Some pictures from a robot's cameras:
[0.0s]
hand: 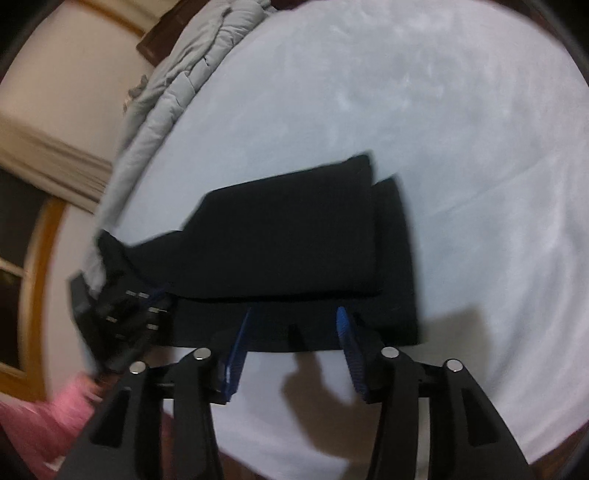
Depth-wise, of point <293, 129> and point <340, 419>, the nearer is point <340, 419>.
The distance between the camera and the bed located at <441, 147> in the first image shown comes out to 13.7 cm.
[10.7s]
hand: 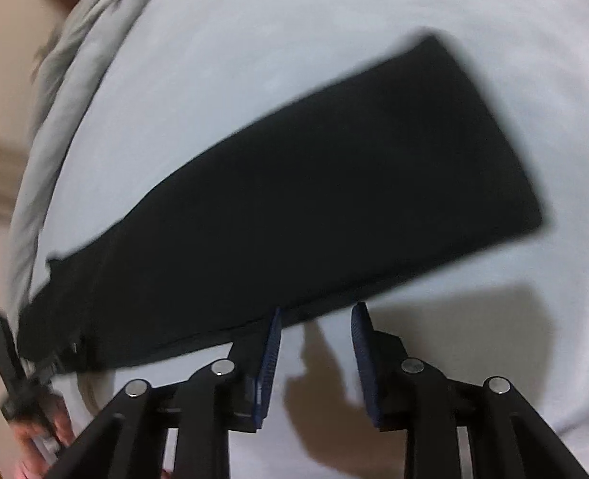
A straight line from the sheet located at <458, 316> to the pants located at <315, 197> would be 9.3 cm long.
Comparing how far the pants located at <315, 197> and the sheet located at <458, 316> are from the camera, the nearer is the sheet.
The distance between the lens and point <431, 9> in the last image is 14.3 cm.
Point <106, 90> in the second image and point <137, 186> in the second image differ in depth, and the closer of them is point <137, 186> in the second image.
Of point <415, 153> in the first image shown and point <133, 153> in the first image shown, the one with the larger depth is point <133, 153> in the first image shown.
